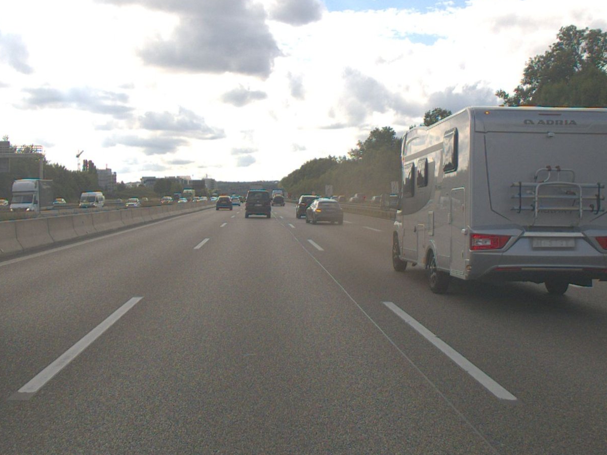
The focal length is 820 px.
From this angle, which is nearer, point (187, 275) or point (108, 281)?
point (108, 281)

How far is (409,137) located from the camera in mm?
15803

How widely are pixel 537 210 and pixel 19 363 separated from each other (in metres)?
6.43

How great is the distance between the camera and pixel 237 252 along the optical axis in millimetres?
22682

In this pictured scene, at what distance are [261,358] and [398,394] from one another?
1.81 meters

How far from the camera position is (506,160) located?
34.0 feet

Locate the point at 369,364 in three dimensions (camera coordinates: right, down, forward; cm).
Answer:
(60, 119, 757)

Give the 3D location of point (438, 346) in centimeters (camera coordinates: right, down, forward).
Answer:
(140, 118, 861)

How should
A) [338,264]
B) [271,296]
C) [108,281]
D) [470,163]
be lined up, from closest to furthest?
[470,163]
[271,296]
[108,281]
[338,264]

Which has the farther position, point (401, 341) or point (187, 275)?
point (187, 275)

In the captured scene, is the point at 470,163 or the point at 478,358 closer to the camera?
the point at 478,358

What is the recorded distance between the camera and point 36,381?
669 centimetres

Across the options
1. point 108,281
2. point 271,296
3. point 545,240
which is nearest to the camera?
point 545,240

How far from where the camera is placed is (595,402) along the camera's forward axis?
6.32 m

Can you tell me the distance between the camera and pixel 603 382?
7.08 m

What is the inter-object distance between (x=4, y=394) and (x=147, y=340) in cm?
243

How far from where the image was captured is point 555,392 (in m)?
6.68

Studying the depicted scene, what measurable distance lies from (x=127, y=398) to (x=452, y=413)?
2417 millimetres

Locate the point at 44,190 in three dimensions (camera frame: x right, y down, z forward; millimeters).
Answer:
(-23585, -3255, 73512)

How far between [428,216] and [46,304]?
6.47 metres

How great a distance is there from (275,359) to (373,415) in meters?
2.00

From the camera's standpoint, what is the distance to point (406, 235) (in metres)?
17.1

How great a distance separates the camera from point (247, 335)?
29.7 ft
